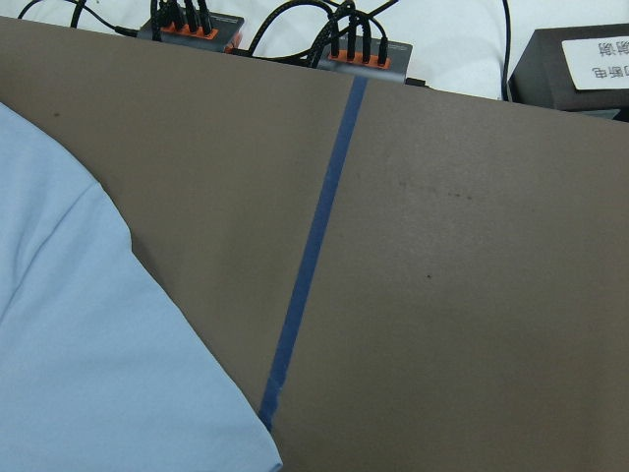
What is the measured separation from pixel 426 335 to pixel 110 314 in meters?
0.201

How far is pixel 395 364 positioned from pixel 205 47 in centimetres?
34.6

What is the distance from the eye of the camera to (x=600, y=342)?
0.883ft

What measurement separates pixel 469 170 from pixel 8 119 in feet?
1.127

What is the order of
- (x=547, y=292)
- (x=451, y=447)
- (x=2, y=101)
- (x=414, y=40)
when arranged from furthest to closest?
1. (x=414, y=40)
2. (x=2, y=101)
3. (x=547, y=292)
4. (x=451, y=447)

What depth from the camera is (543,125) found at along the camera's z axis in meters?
0.318

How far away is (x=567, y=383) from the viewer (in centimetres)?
26.3

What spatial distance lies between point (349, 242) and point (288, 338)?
73 mm

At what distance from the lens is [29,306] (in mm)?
297

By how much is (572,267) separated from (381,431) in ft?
0.510

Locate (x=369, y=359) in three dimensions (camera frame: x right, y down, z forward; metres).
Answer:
(0.032, 0.076, 0.275)

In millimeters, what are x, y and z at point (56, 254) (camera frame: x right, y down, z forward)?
(-175, 13, 307)

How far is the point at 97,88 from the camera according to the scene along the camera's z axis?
35.1 centimetres

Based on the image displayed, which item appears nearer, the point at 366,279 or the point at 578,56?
the point at 366,279

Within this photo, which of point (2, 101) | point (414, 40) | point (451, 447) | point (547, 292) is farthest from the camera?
point (414, 40)

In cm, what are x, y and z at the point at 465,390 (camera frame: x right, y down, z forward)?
(8.8, 9.2, 26.6)

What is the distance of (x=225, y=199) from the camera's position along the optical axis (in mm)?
315

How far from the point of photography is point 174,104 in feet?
1.122

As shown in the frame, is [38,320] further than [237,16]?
No

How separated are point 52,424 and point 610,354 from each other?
336 mm

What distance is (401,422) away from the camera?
0.263 metres

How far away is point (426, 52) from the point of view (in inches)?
18.14

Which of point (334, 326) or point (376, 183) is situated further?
point (376, 183)
